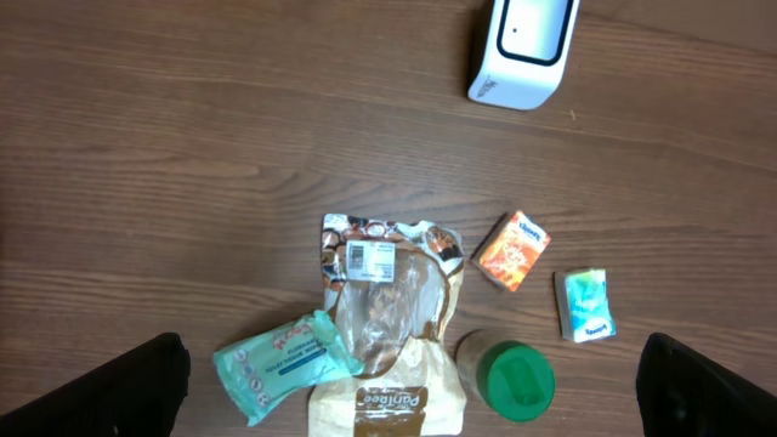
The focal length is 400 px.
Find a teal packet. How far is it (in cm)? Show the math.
Pixel: (293, 358)
Edges: (228, 392), (340, 337)
Size in the image = √((340 − 228)² + (392 − 337)²) = 125 px
Actual size ≈ 11.5 cm
Depth = focal length × actual size / size in the image = 400 × 11.5 / 125 = 36.8 cm
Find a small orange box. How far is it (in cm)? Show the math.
Pixel: (505, 256)
Edges: (491, 277), (533, 224)
Size in the image = √((533 − 491)² + (277 − 224)²) = 68 px
Actual size ≈ 7.5 cm
Depth = focal length × actual size / size in the image = 400 × 7.5 / 68 = 44.1 cm
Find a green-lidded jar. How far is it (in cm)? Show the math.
Pixel: (505, 370)
Edges: (463, 340), (549, 405)
Size in the image = √((549 − 463)² + (405 − 340)²) = 108 px
Actual size ≈ 9.9 cm
Depth = focal length × actual size / size in the image = 400 × 9.9 / 108 = 36.7 cm
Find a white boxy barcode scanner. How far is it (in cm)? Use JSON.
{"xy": [525, 28], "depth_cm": 39.9}
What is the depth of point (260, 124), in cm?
41.6
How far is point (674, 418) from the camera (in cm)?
8.0
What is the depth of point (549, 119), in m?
0.477
